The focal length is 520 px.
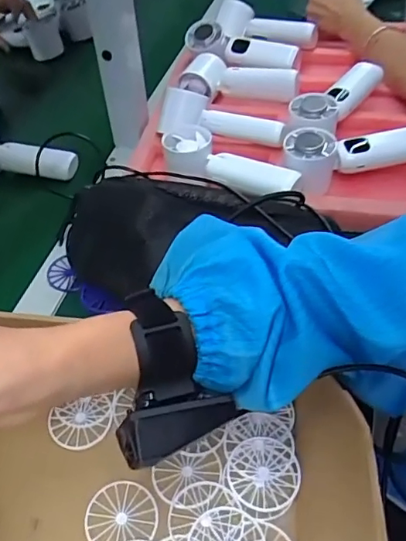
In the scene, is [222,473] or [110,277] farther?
[110,277]

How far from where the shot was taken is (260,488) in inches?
14.55

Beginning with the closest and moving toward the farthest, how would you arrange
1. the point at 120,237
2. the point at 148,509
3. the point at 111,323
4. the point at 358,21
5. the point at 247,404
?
1. the point at 111,323
2. the point at 247,404
3. the point at 148,509
4. the point at 120,237
5. the point at 358,21

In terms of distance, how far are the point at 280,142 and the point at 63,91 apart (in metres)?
0.488

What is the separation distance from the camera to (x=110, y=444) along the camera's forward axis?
1.293ft

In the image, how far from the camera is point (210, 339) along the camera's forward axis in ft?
0.998

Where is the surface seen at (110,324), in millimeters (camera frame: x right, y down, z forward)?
(-53, 31, 296)

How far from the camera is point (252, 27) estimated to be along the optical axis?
2.567 ft

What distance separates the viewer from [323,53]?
0.774 m

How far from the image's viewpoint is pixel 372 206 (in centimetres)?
52.9

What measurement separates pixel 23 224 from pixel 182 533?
767 millimetres

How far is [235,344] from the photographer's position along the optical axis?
30.3 cm

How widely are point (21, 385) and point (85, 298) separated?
0.815 ft

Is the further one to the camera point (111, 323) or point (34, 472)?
point (34, 472)

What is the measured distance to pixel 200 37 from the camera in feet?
2.426

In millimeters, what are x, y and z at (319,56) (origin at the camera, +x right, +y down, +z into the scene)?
(167, -311, 771)

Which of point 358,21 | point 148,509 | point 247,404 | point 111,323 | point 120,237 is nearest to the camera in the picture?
point 111,323

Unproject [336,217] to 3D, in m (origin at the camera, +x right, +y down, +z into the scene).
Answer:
(0.133, -0.053, 0.530)

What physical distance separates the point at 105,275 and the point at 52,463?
0.178 meters

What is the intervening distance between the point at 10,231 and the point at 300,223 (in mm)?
687

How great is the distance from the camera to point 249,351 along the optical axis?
299 mm

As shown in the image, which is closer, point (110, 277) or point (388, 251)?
point (388, 251)

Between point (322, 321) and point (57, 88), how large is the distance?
2.513 ft
